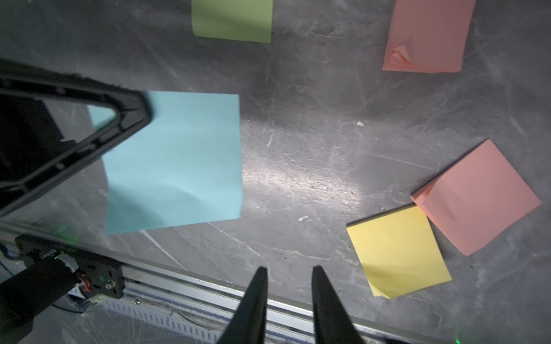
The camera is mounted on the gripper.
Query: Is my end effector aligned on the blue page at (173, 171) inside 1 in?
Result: Nope
